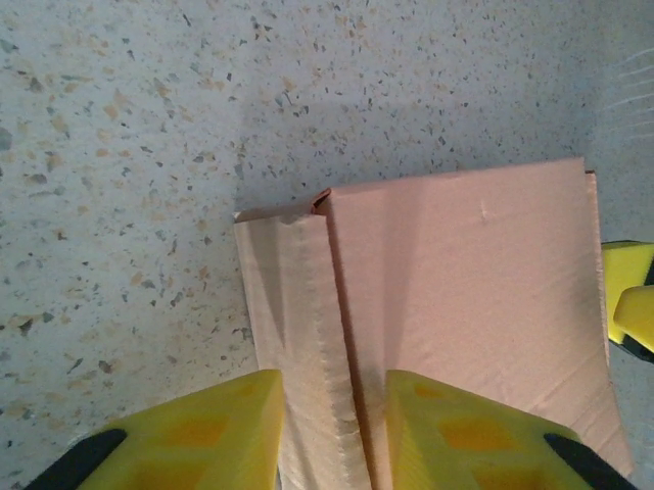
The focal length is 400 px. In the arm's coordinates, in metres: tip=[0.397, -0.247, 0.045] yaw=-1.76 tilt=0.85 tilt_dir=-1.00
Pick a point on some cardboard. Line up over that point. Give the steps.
Cardboard: at (466, 273)
Going straight down, the gripper lands at: (332, 390)
Offset right in the picture: about 0.045 m
Offset up in the picture: about 0.028 m
Picture right, in the arm's axes = (cos(yaw), sin(yaw)) = (cos(-1.76), sin(-1.76)) = (-0.188, -0.982)
Picture up, in the arm's axes = (-sin(yaw), cos(yaw)) = (0.982, -0.188)
Move = offset right * picture right + offset up * picture up = 0.045 * (-0.188, -0.982) + 0.028 * (0.982, -0.188) = (0.019, -0.049) m
Goal = tip + move = (0.397, -0.247) + (0.019, -0.049) = (0.416, -0.296) m
Distance to move = sqrt(0.019^2 + (-0.049)^2) = 0.053 m
Lined up before moving (within 0.02 m)? 0.053 >= 0.02, so no
